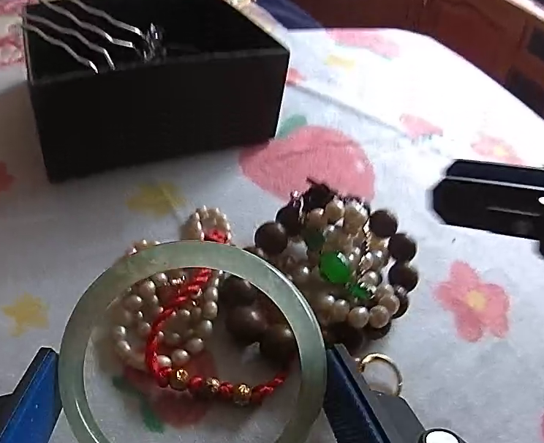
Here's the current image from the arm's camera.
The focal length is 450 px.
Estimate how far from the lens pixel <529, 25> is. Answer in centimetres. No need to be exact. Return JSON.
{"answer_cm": 107}

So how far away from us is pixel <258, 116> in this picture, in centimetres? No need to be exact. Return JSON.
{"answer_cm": 24}

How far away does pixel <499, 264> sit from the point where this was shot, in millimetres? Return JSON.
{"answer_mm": 220}

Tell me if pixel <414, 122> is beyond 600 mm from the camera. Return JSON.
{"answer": false}

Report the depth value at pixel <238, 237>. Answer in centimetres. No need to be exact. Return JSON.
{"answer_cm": 20}

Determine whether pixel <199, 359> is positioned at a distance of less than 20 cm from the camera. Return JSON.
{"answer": true}

